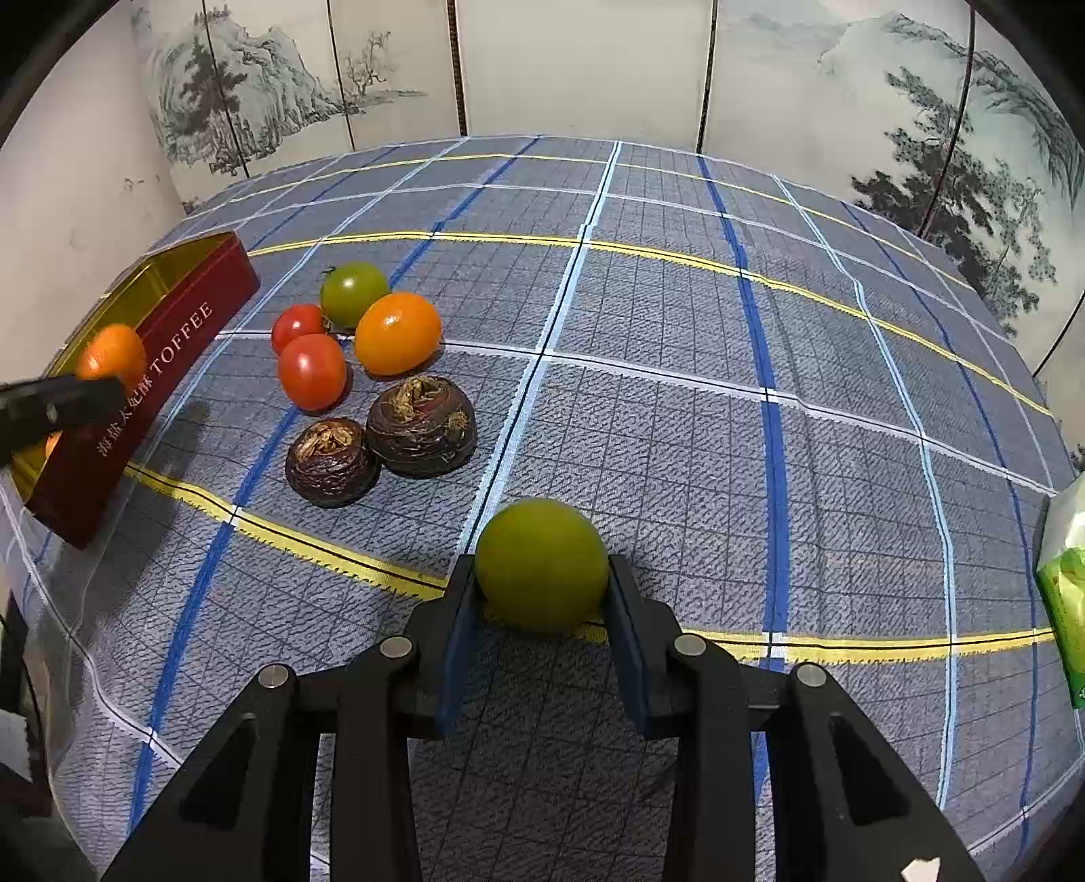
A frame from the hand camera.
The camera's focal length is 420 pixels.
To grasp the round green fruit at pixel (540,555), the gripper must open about 1.4 inches.
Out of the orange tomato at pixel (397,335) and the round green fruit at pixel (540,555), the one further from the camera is the orange tomato.
